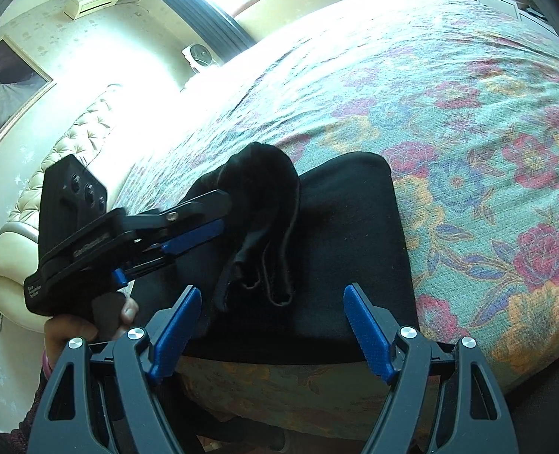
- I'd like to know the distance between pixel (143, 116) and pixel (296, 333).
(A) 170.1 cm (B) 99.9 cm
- (A)
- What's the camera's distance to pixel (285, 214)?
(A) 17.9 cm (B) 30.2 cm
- (A)
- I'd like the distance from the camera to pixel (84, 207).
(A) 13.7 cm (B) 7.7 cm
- (A)
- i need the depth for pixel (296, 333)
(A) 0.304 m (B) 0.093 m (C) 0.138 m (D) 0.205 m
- (C)
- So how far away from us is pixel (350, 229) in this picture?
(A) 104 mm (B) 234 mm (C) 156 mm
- (C)
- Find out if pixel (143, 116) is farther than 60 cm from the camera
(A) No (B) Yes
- (B)
